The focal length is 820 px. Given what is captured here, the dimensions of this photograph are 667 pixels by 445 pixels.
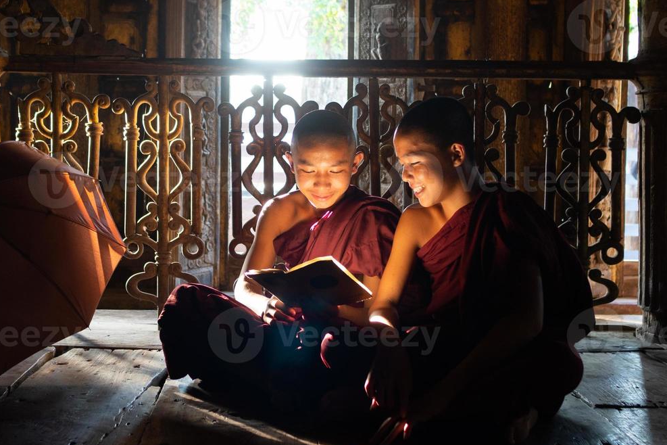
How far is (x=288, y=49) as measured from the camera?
38.1 feet

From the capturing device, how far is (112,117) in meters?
8.00

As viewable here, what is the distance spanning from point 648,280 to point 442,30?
465cm

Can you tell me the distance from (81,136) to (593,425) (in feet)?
20.4

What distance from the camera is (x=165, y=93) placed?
3.97 m

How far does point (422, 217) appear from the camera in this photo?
2841 mm

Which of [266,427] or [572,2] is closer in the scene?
[266,427]

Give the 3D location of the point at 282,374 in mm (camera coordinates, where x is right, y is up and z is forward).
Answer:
(-178, -522, 2843)

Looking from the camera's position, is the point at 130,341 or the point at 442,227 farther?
the point at 130,341

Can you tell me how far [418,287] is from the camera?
2.90 m

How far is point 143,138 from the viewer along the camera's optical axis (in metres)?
7.97

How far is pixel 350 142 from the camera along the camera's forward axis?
9.96 feet

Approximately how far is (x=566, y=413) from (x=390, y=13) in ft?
18.9

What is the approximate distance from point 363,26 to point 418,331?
5.90 m

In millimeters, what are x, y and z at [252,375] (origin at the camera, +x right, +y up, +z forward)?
(-288, -539, 2913)

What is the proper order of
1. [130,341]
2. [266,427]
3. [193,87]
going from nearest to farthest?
1. [266,427]
2. [130,341]
3. [193,87]

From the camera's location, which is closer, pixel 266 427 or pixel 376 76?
pixel 266 427

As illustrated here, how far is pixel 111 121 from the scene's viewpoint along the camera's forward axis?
800 centimetres

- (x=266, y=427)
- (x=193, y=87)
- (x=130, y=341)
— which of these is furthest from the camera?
(x=193, y=87)

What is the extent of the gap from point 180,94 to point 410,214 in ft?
5.45

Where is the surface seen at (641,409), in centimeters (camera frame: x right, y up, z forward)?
(107, -65, 296)

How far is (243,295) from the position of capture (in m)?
3.07

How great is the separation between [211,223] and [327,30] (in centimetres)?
701
